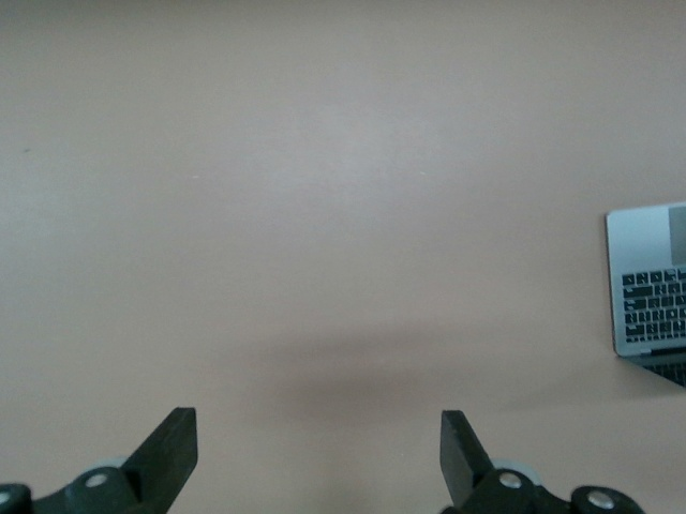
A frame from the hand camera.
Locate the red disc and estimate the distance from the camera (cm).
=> no red disc in view
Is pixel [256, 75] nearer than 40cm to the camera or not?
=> no
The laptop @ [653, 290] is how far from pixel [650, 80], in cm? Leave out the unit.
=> 29.2
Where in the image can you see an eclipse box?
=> can't see any eclipse box
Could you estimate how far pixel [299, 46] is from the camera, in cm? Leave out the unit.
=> 58.1
